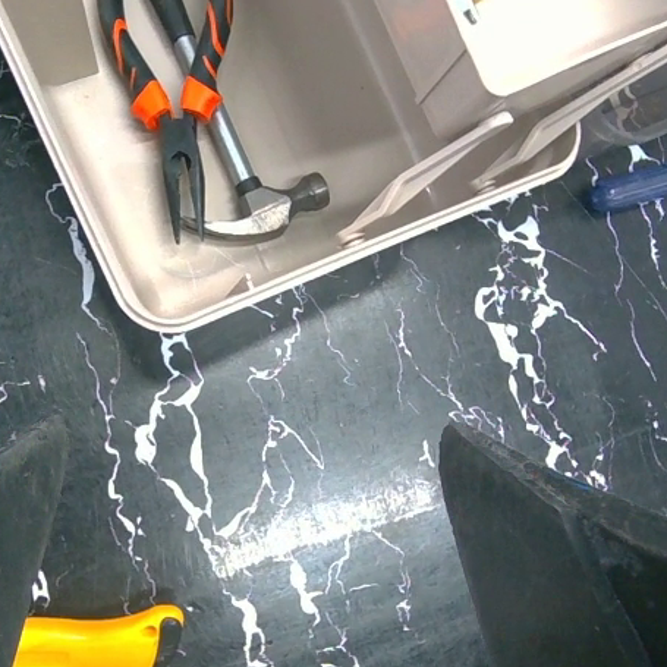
Input: Which way, and how far, should the hand shift sideways to be centered on the small screwdriver?
A) left 0.225 metres
B) right 0.225 metres
Output: B)
Input: For the hammer, what's the left/right correction for the gripper?
Output: Right 0.007 metres.
Input: For the pliers, what's the left/right correction for the gripper?
A) left 0.029 metres
B) right 0.029 metres
Output: A)
Input: Distance from the jaw tips to the hammer along the approach axis?
A) 0.327 metres
B) 0.200 metres
Output: B)
